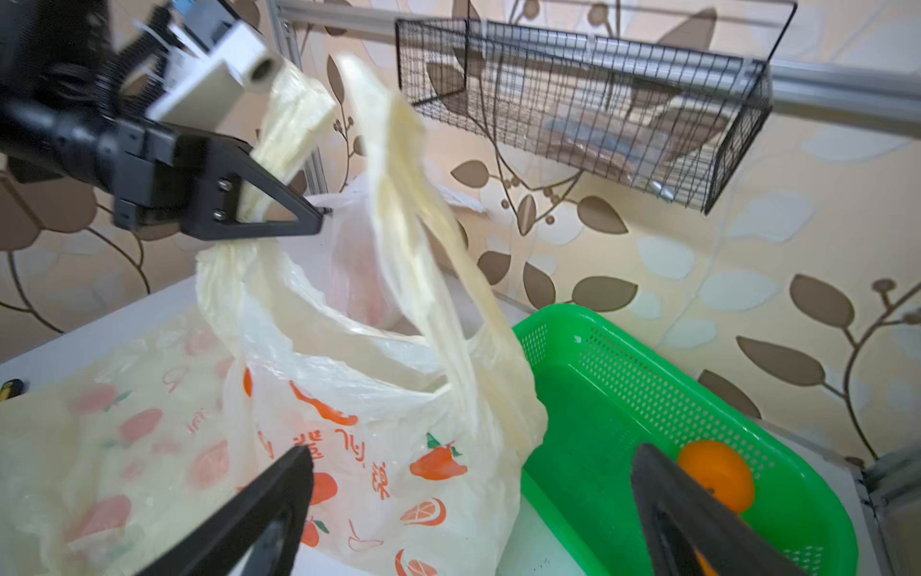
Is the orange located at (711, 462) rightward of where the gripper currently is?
Yes
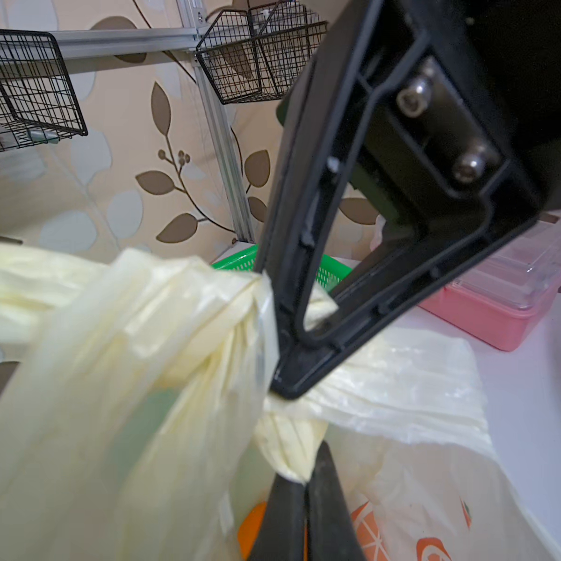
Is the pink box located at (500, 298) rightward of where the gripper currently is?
Yes
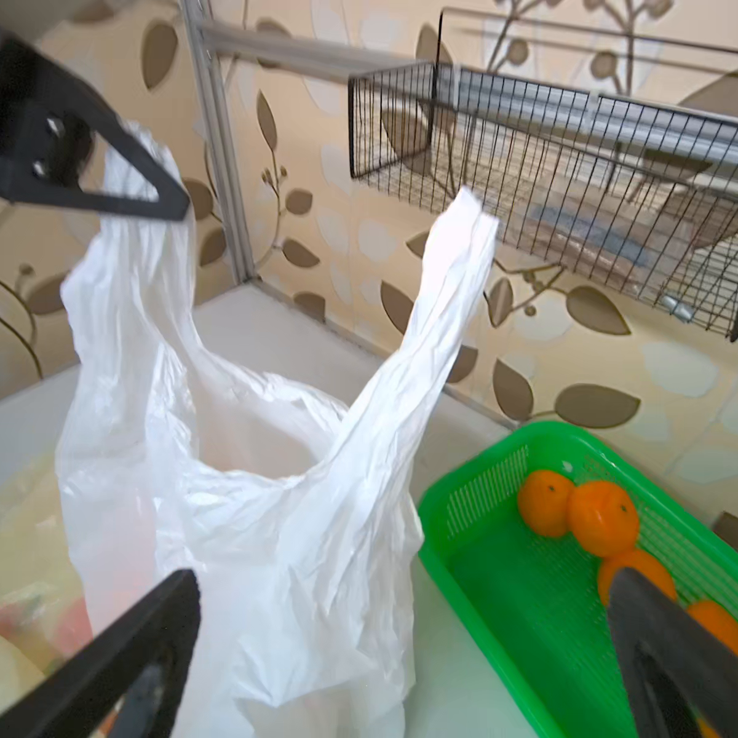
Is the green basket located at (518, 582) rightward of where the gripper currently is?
Yes
